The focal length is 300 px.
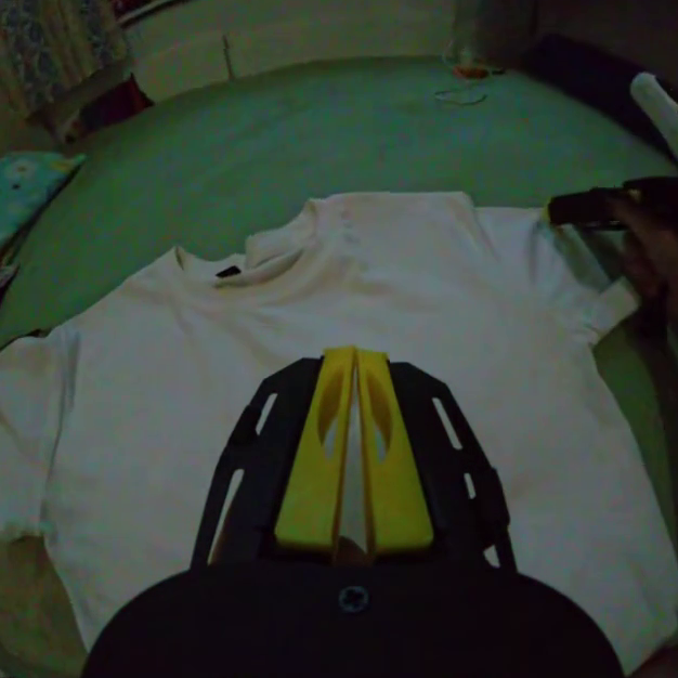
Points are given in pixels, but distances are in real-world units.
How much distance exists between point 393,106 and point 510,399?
0.952 metres

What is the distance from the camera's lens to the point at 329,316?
1.366 ft

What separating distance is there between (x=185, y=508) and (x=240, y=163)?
2.447 ft

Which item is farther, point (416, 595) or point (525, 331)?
point (525, 331)

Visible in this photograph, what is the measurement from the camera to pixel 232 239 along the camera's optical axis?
0.522 metres

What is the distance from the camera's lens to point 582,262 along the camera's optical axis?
0.414 metres

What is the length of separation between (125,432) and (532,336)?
581 mm

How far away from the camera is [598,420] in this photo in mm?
291

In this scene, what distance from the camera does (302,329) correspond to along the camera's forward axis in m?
0.409

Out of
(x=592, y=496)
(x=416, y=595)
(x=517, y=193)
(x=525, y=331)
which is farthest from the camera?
(x=517, y=193)

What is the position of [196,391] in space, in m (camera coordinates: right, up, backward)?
(-0.192, -0.067, -0.383)

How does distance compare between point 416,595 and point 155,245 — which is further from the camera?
point 155,245

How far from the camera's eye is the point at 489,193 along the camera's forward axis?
0.532m

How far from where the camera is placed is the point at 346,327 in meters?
0.406

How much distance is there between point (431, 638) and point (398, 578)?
0.043 feet

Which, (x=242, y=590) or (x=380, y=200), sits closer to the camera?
(x=242, y=590)

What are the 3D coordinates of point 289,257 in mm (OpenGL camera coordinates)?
(-75, 123, -452)

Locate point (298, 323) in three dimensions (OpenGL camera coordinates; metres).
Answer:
(-0.055, 0.022, -0.415)

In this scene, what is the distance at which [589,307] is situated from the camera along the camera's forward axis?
1.133 ft

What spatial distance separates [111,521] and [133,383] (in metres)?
0.200

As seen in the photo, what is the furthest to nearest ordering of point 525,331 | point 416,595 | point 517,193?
point 517,193
point 525,331
point 416,595

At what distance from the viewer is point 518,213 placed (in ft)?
1.588

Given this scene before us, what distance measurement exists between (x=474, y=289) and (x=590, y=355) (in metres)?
0.191
